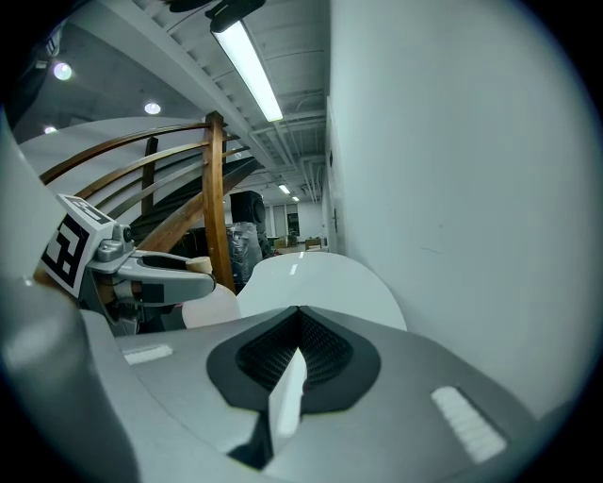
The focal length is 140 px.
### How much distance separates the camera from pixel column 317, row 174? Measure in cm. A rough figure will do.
306 centimetres.

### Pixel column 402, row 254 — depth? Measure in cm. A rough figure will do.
33 centimetres.

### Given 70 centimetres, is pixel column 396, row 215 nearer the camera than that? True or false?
True.

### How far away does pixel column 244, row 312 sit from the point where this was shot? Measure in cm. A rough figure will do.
38 centimetres.

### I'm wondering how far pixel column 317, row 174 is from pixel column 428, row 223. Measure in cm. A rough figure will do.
319 centimetres.

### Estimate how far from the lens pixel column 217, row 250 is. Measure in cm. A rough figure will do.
124 centimetres.

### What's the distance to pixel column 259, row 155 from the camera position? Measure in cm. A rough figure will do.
223 centimetres.

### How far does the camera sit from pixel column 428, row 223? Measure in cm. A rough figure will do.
23 centimetres.

